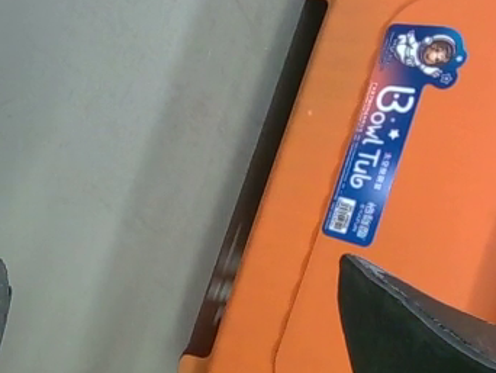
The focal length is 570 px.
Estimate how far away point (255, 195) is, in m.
0.36
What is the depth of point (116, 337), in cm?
29.5
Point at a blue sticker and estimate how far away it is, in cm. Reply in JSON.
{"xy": [418, 57], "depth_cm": 29.1}
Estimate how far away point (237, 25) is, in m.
0.31
